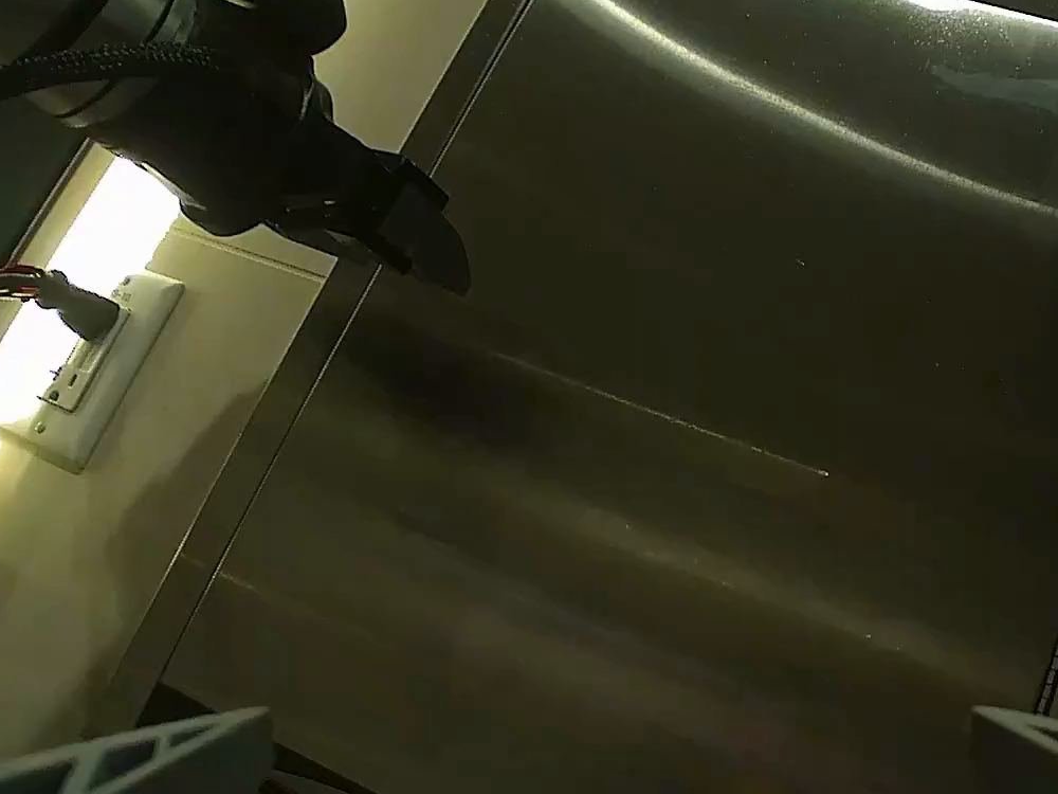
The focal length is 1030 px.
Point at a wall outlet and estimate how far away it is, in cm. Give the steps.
Pixel: (65, 429)
Opposite edges: (38, 454), (142, 271)
Size in the image = sqrt((142 - 38)^2 + (454 - 271)^2) = 210 px
Actual size: about 12.0 cm
Distance from the camera = focal length * actual size / size in the image = 1030 * 12.0 / 210 = 58.9 cm
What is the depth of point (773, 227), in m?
0.527
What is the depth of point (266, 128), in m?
0.392
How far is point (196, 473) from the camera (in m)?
0.537
